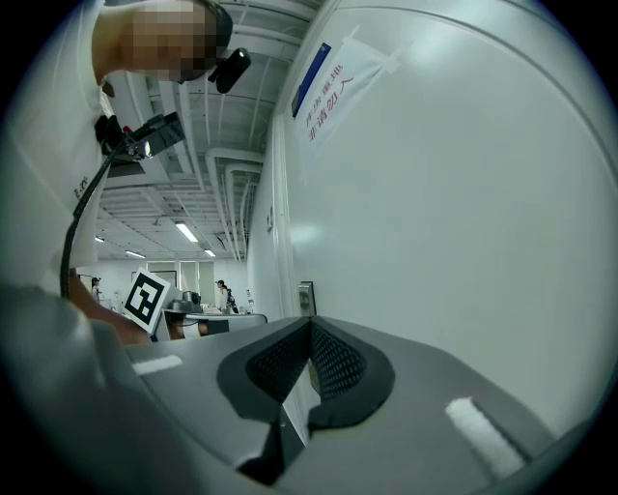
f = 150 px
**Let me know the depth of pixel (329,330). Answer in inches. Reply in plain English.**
3.3 inches, roughly.

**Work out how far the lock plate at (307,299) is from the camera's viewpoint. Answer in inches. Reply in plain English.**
Roughly 13.2 inches.

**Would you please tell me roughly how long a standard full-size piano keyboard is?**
About 1.2 metres

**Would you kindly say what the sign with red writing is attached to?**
The sign is taped on the large white door or panel.

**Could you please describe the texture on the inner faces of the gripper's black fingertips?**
A mesh-like grid of small holes

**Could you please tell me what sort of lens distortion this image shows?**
Fisheye, with dark rounded corners

